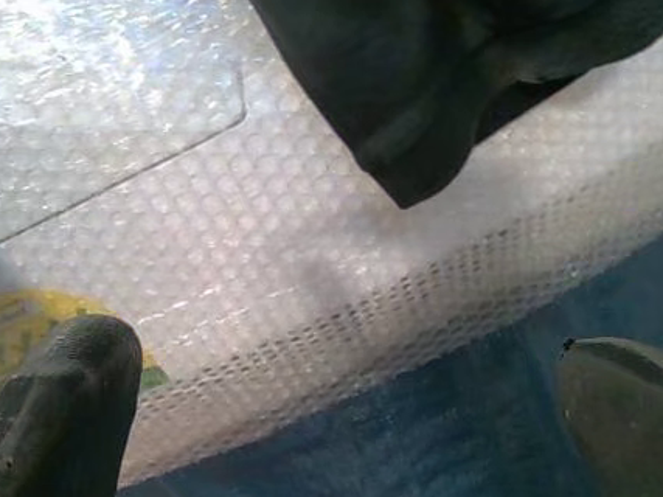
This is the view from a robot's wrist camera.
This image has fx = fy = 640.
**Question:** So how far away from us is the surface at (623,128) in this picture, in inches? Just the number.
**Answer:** 12.2

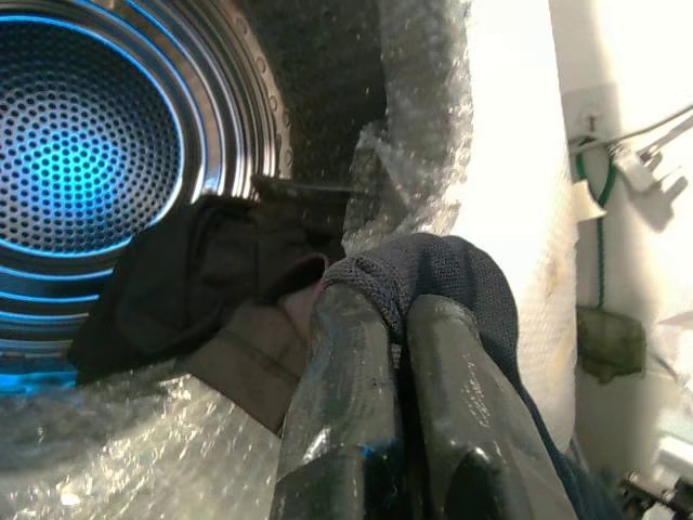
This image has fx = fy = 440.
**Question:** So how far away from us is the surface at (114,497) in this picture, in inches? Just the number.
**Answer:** 6.7

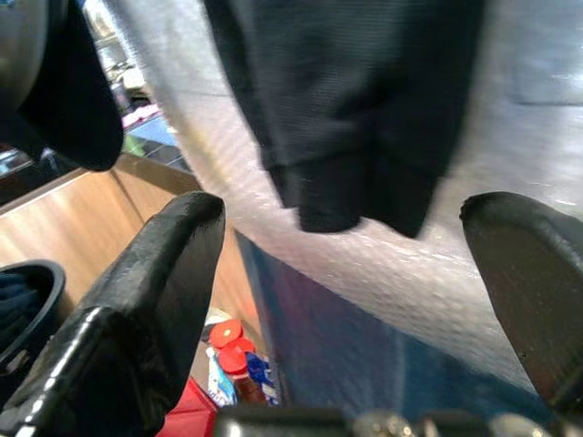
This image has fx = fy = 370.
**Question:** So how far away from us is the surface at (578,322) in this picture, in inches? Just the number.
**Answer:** 2.5

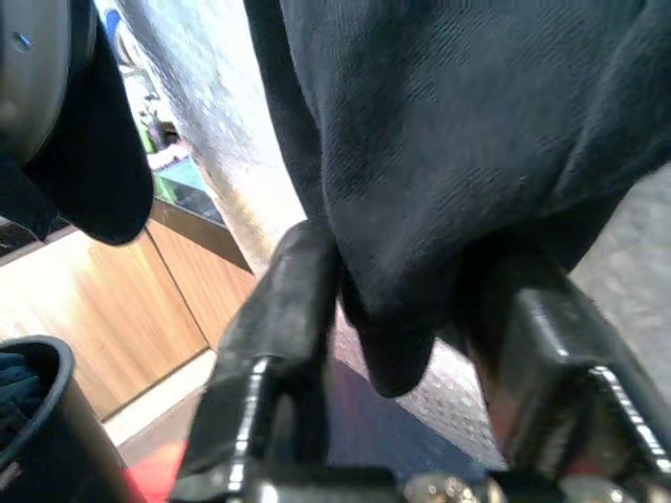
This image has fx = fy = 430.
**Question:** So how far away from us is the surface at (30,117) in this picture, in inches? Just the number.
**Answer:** 11.0

